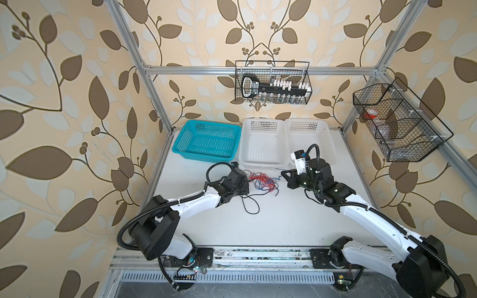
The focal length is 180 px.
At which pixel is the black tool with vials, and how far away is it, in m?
(274, 90), 0.858 m
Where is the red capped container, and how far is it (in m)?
(372, 113), 0.817 m
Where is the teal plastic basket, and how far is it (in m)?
(214, 142), 1.158 m
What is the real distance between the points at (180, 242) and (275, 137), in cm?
80.8
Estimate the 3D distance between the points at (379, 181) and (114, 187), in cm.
125.4
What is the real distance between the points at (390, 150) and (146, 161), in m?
1.11
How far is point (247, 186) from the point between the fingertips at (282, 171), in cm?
16.6
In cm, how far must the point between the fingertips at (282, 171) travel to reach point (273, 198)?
18.5
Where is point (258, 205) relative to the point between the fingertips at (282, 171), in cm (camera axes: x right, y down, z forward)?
-9.9, 17.6, 9.7
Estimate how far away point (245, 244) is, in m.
0.79
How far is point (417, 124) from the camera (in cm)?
69.4
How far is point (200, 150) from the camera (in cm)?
111.6
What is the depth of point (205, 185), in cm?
59.9
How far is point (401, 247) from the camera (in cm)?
42.0
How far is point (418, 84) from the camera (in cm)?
73.3
